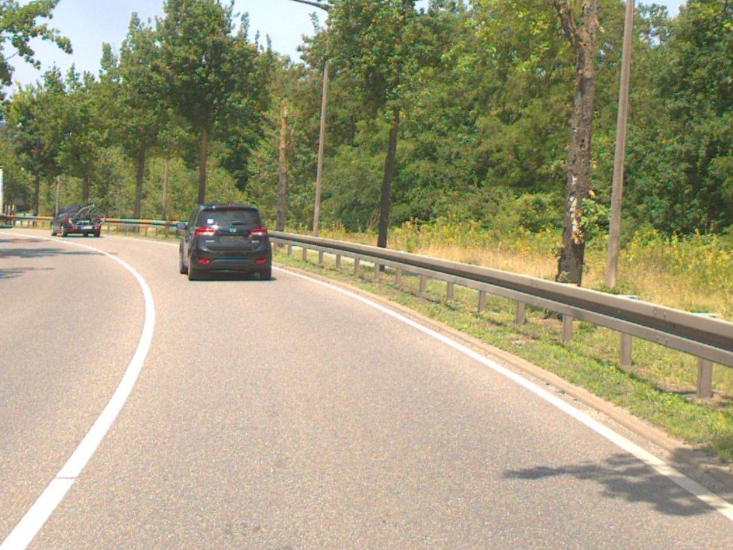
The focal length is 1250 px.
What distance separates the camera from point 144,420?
9.42 m

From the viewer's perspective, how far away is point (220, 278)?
27059 mm

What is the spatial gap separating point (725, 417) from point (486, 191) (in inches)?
1735

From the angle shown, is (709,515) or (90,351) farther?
(90,351)

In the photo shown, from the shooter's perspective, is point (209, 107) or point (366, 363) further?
point (209, 107)

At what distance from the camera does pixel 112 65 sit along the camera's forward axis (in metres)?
61.2

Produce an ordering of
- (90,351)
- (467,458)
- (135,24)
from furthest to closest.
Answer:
(135,24) > (90,351) > (467,458)

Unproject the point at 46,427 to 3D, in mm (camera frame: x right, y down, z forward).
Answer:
(-2322, 1049, 9119)

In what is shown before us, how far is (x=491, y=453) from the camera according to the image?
27.2 feet

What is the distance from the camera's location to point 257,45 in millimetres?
52035

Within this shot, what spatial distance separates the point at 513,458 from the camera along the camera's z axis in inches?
320

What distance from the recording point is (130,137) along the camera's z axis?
61.4 meters

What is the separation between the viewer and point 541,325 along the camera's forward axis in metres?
16.2

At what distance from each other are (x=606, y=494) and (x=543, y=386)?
13.8 feet

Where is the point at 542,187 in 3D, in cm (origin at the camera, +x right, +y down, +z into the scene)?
(737, -352, 5256)

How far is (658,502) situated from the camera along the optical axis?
6.91m

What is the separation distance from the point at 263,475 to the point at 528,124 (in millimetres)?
45386

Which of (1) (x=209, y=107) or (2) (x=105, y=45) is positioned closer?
(1) (x=209, y=107)

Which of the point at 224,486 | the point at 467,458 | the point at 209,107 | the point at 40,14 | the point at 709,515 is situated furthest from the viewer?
the point at 209,107

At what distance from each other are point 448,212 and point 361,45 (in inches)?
988

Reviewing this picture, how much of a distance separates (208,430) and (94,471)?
1.63 meters

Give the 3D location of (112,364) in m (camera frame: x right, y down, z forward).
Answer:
(-2.61, 0.88, 12.90)

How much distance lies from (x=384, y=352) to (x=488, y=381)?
242 cm
